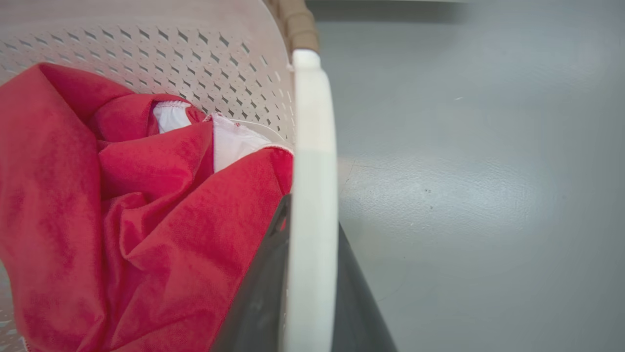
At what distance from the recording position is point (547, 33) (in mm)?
182

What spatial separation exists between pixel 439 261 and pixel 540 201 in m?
0.091

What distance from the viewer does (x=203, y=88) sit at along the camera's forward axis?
175 millimetres

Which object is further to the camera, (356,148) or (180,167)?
(356,148)

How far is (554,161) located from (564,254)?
74mm

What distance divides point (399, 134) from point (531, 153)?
10.2 centimetres

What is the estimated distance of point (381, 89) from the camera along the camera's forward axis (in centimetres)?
20.3

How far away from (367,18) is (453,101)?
10.0cm

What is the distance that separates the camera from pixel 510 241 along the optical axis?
0.621ft

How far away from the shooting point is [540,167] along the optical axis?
18.3cm

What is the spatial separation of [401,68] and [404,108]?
33 mm

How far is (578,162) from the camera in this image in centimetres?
17.8

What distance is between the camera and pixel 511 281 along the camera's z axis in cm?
18.9

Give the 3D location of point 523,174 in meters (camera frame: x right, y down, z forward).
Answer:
(0.167, -0.016, 0.186)

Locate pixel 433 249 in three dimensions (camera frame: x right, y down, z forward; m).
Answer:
(0.102, 0.046, 0.200)

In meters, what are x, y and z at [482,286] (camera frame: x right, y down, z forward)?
(0.138, 0.075, 0.192)

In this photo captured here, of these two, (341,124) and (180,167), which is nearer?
(180,167)

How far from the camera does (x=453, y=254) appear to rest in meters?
0.198

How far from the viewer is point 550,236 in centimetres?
18.4

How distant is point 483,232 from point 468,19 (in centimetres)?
17.4
